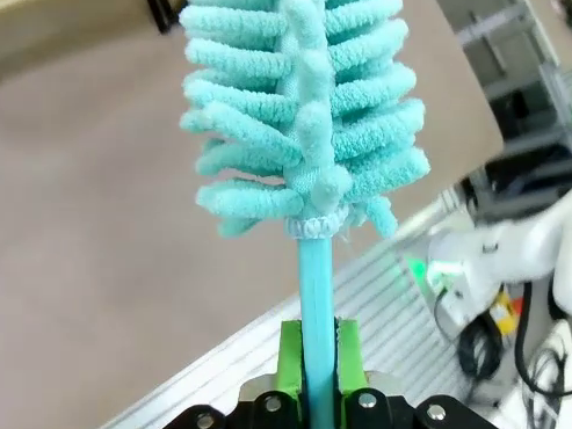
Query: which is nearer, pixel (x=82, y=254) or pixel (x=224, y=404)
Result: Pixel (x=82, y=254).
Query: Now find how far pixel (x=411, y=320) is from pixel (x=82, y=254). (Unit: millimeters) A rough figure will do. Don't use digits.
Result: Six hundred thirty-one millimetres.
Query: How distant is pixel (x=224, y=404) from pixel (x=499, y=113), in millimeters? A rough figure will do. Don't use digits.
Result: Two thousand ten millimetres.
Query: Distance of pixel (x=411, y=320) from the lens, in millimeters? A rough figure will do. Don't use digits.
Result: Eight hundred five millimetres.
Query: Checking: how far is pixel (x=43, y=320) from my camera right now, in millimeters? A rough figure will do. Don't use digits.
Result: Three hundred ninety-six millimetres.
